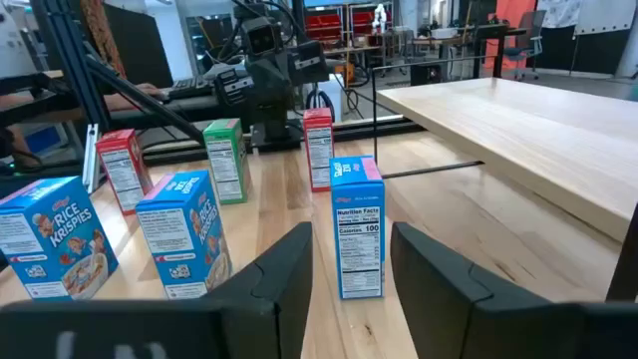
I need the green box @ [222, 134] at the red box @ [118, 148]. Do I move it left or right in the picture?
left

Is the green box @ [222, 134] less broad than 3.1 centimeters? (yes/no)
no

